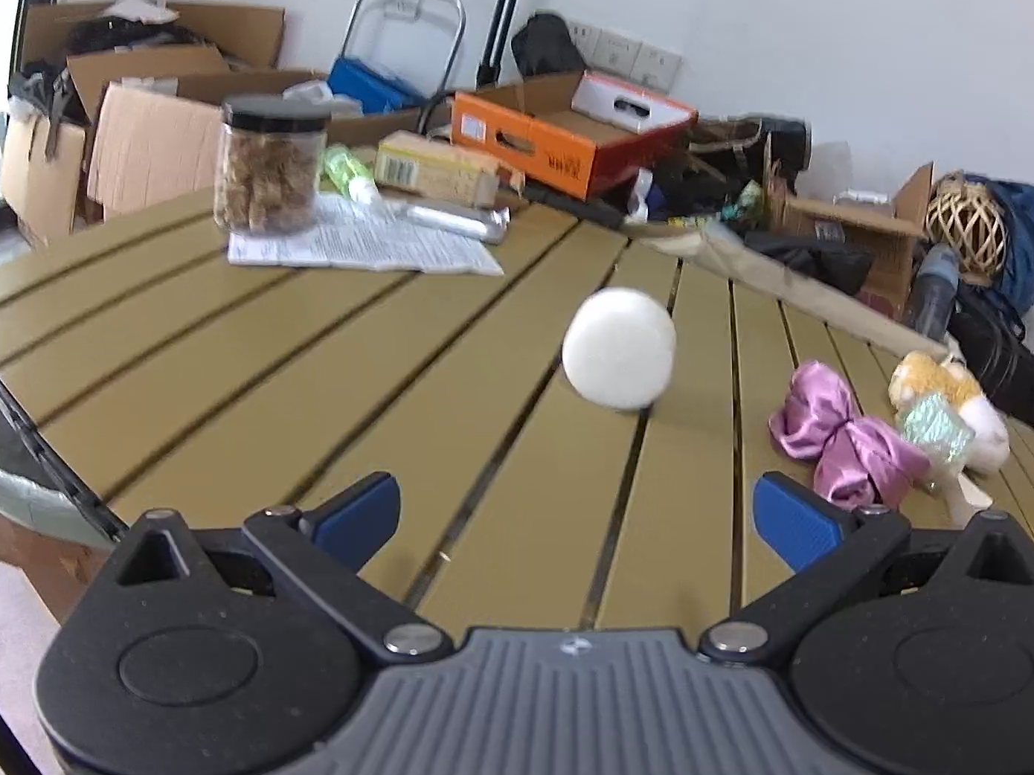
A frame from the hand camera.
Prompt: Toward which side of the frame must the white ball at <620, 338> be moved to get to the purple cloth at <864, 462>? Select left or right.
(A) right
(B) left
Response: A

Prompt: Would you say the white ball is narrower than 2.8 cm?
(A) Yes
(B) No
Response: B

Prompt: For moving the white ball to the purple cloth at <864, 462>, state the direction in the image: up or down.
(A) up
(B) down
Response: B

